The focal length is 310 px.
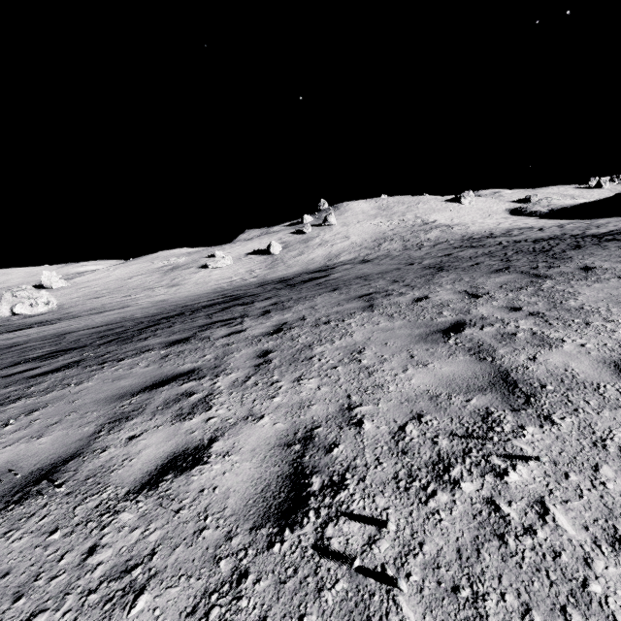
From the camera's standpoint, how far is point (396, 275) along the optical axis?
12672mm

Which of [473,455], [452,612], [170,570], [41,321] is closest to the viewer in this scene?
[452,612]

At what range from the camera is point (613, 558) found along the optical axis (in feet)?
4.64

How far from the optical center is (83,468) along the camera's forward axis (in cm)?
256

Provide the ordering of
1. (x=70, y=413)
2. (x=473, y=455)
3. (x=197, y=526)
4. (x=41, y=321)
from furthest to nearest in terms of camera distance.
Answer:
(x=41, y=321)
(x=70, y=413)
(x=473, y=455)
(x=197, y=526)

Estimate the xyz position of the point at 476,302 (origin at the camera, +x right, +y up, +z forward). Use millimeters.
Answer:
(3155, 156, 5887)

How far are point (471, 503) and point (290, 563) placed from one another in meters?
1.06

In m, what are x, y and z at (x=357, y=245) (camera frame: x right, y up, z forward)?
(6.97, 9.70, 46.00)

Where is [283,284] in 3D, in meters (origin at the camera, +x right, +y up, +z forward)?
(-1.69, 1.63, 19.69)

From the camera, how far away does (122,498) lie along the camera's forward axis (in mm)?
2195

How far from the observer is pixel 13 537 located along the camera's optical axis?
1.98 m

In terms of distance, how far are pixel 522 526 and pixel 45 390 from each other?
5758mm

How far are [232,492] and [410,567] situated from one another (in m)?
1.19

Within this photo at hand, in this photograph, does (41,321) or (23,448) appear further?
(41,321)

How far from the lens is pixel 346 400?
305cm

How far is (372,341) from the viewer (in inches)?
179

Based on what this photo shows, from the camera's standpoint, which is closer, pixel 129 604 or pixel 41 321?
pixel 129 604

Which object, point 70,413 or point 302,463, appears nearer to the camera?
point 302,463

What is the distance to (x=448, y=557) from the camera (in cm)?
152

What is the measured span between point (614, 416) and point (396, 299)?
5.05 metres

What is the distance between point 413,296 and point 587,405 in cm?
492

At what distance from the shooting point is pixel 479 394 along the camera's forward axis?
9.29ft

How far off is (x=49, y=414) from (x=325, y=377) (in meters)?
3.27
